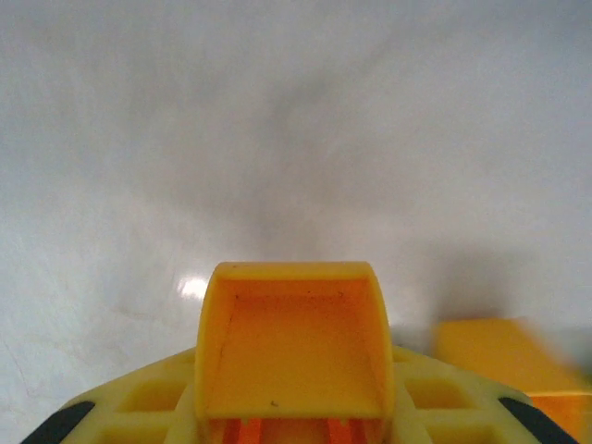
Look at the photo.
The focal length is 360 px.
How far is the point at <66, 247> from me, looking through this camera? [metres] Just the number.
=> 0.141
How far is the point at <203, 280> from me, looking through this camera? [metres] Just the number.
=> 0.143
How far is the point at <55, 34> from me, looking through this camera? [metres] Just the number.
=> 0.121
How far is the point at <116, 166> from me, looking through this camera? [metres] Just the number.
=> 0.132
How far is the point at <434, 273> from me, looking through this camera? [metres] Just the number.
=> 0.139
